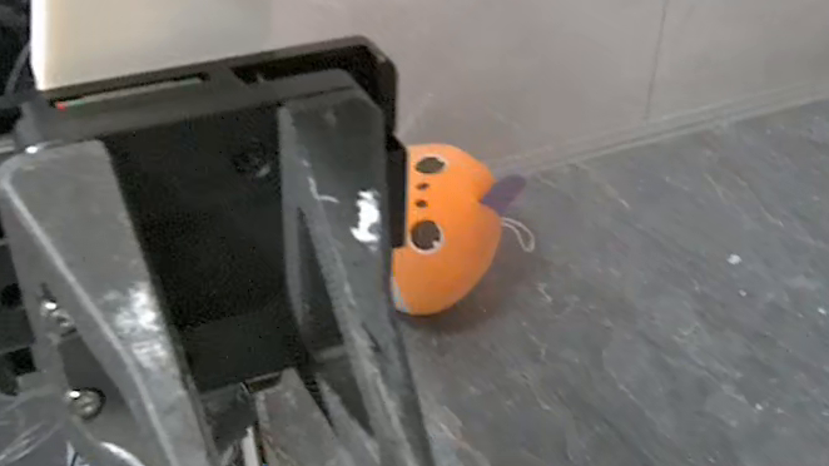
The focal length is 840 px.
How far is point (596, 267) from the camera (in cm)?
66.1
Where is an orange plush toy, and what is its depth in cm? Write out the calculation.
Pixel: (458, 201)
Endpoints: (444, 309), (467, 155)
Size in the image = √((467 - 444)² + (309 - 155)²) = 156 px
Real size ≈ 10.5 cm
Depth = focal length × real size / size in the image = 840 × 10.5 / 156 = 56.5 cm
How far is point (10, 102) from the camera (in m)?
0.173
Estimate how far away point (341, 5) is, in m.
0.702
